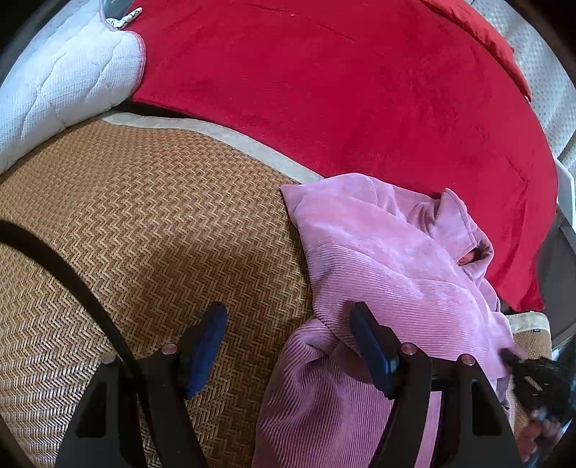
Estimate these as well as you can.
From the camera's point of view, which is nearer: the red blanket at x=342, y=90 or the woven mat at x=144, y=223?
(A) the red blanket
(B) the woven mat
B
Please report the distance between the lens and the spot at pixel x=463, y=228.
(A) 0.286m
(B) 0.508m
A
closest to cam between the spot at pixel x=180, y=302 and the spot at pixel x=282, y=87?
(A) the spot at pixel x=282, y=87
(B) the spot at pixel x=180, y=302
B
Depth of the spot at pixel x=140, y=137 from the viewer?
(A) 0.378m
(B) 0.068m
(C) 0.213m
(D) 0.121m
C
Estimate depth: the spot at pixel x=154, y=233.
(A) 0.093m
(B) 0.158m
B
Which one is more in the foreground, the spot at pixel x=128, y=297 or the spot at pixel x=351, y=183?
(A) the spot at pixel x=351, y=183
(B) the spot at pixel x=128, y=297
B
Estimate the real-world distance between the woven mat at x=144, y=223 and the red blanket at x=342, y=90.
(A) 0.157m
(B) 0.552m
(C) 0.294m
C
